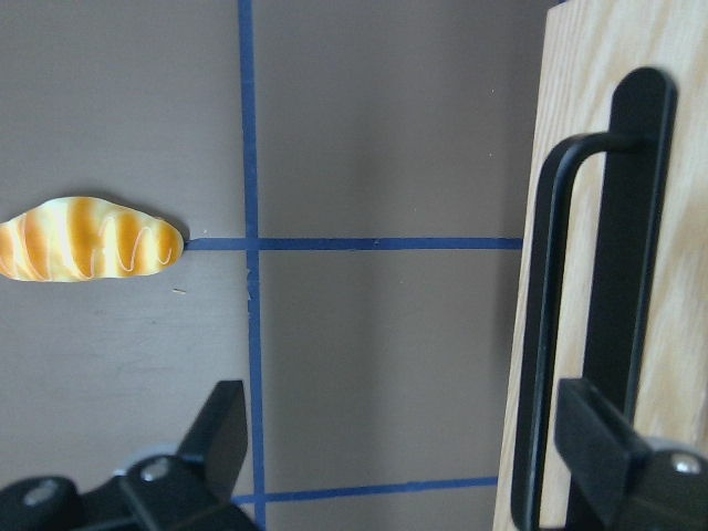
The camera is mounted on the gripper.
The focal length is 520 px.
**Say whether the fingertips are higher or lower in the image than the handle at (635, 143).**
lower

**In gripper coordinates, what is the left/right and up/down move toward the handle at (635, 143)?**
right by 3.7 in, then up by 3.0 in

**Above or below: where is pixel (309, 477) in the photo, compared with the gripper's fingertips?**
below

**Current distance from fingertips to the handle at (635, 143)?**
approx. 5.3 in

